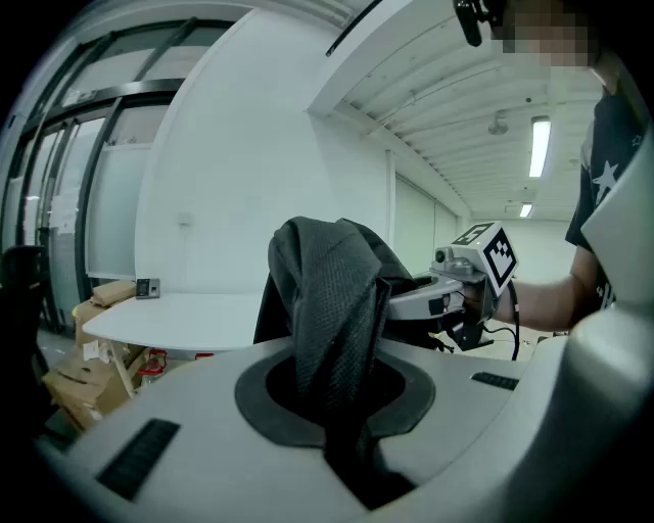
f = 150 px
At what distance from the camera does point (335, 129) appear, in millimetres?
1394 millimetres
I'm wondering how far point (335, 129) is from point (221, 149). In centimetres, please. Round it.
119 centimetres
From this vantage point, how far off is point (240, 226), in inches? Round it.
42 inches
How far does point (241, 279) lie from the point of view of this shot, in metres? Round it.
1.10 metres
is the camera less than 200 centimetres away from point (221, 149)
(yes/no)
yes
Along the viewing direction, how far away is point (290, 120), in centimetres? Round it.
115 centimetres
